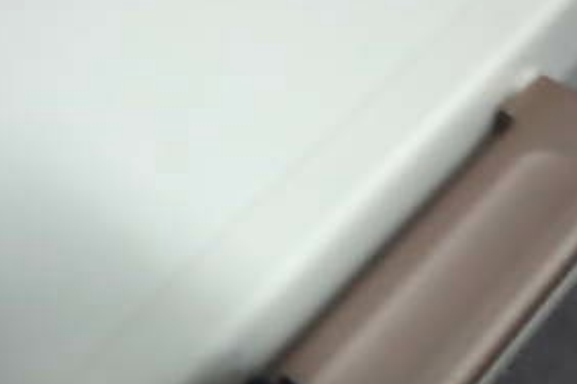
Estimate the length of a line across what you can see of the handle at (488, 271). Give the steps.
Actual span ≈ 2.6 cm
Edges: (420, 211), (533, 311)
Apparent span = sqrt((533 - 420)^2 + (311 - 211)^2) = 151 px
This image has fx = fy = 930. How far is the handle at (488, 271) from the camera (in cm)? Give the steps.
Distance from the camera = focal length * actual span / apparent span = 930 * 2.6 / 151 = 16.0 cm
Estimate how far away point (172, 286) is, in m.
0.142
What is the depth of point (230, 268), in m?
0.143
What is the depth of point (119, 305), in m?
0.141
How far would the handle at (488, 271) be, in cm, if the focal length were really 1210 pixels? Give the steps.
Distance from the camera = focal length * actual span / apparent span = 1210 * 2.6 / 151 = 20.8 cm
